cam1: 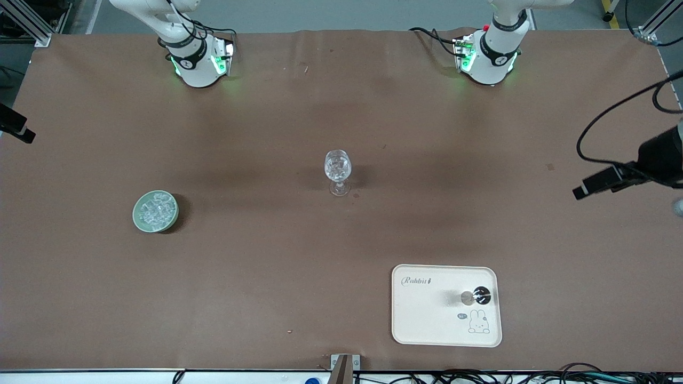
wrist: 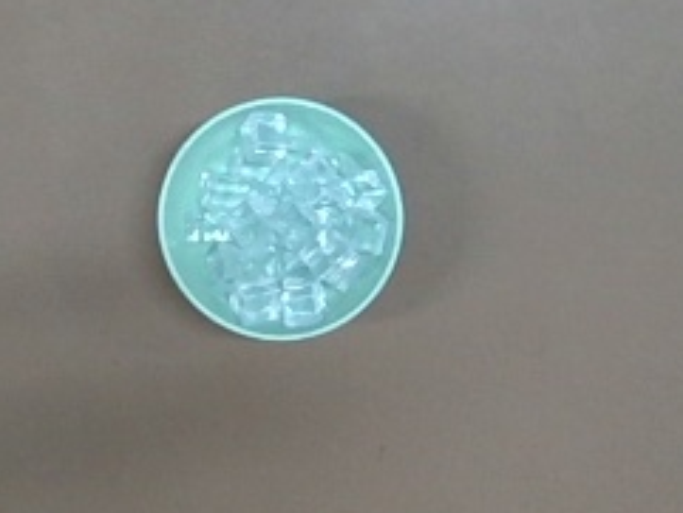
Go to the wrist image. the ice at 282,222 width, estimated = 4.2 inches
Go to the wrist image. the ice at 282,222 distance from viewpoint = 24.4 inches
